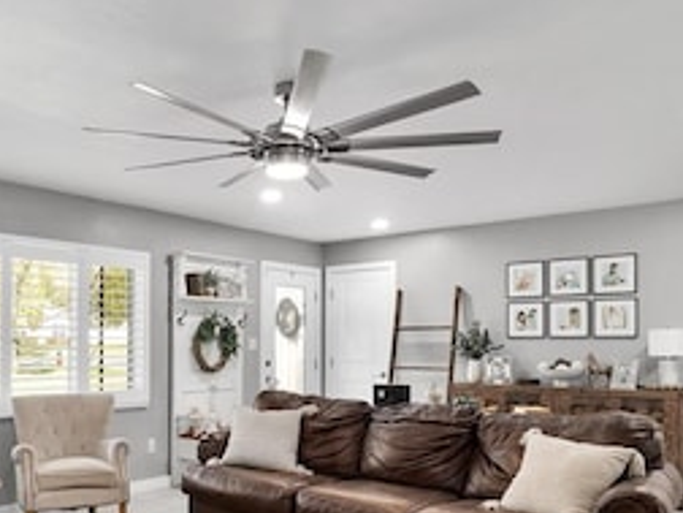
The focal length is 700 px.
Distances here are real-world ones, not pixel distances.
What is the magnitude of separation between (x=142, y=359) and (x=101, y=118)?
2720mm

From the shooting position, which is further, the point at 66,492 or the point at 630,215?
the point at 630,215

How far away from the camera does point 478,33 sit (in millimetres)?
3060

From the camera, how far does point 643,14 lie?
302 cm

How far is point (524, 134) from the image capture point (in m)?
4.47

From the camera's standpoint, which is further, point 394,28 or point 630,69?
point 630,69

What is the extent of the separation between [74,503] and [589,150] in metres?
4.02

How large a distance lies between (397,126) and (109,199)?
2701 mm

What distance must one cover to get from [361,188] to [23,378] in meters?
3.04

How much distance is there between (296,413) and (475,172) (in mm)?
2157

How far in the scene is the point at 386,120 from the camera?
287 cm

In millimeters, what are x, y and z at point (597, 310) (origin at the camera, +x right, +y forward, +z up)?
(2238, 6913, -557)

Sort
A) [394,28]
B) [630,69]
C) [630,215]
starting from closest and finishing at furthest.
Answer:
1. [394,28]
2. [630,69]
3. [630,215]

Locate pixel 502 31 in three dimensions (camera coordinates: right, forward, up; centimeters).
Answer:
(59, 306, 86)

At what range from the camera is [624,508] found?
3.18 metres

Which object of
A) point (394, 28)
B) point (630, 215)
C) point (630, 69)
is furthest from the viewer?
point (630, 215)

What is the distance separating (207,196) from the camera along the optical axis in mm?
5758

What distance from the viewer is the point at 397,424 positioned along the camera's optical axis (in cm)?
441

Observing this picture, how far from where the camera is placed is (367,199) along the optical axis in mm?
6170

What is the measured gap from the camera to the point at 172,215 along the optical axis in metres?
6.38

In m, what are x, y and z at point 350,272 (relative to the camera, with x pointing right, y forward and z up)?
(0.02, 8.38, -0.24)

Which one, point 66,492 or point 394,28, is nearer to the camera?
point 394,28

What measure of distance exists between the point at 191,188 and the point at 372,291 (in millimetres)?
3301
